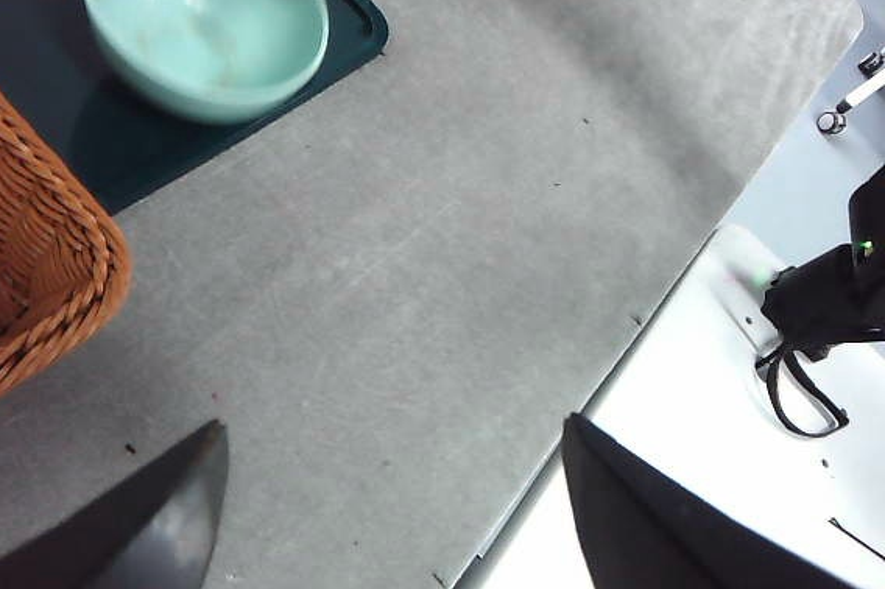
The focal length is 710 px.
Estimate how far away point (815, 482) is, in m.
0.47
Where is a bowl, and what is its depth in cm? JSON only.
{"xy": [204, 8], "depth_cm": 41.3}
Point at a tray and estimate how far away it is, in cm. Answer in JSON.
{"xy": [137, 126], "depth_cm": 38.4}
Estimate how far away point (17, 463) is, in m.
0.30
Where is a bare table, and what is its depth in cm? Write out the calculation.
Position in the image: (402, 251)
Edges: (218, 157), (548, 453)
Size in the image = √((548 - 218)² + (453 - 157)²) = 443 px
True size ≈ 25.1 cm
Distance = focal length · true size / size in the image = 710 · 25.1 / 443 = 40.2 cm
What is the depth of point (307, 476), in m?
0.34
